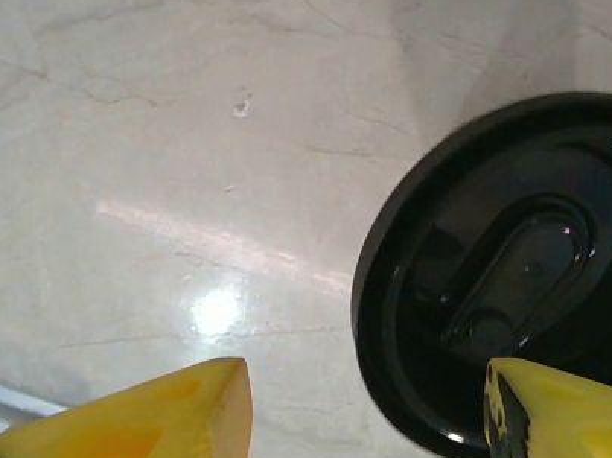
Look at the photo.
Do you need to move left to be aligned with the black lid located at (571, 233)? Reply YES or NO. NO
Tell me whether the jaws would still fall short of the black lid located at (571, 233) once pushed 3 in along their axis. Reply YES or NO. NO
